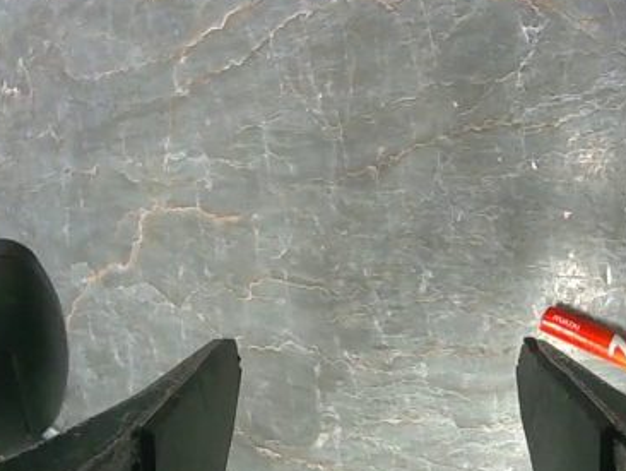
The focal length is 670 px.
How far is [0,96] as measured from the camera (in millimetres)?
483

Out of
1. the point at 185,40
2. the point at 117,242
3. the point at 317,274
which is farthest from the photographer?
the point at 117,242

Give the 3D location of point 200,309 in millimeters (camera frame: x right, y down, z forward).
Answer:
(-60, 41, 373)

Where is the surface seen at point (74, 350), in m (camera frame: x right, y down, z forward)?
(-0.157, 0.077, 0.458)

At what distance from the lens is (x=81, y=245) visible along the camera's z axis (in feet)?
1.443

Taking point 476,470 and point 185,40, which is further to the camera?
point 185,40

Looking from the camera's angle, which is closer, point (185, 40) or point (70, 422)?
point (185, 40)

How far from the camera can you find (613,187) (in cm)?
22.8

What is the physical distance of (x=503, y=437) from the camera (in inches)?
10.36

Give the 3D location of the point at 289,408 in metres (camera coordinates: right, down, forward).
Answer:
(-0.011, 0.088, 0.338)

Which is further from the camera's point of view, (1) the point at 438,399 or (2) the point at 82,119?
(2) the point at 82,119

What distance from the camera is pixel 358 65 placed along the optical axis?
0.962 ft

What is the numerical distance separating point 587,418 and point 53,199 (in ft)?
1.363

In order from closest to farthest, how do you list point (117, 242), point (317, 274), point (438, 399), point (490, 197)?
point (490, 197), point (438, 399), point (317, 274), point (117, 242)

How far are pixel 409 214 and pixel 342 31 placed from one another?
0.281ft

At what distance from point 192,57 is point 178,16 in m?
0.023

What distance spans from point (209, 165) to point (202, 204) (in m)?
0.022

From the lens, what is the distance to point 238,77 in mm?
340

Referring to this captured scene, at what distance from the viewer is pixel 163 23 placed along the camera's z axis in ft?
1.216

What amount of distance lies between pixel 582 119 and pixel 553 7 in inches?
1.63

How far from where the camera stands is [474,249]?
0.870ft

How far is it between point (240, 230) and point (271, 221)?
0.022 meters

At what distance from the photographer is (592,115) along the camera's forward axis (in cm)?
23.1
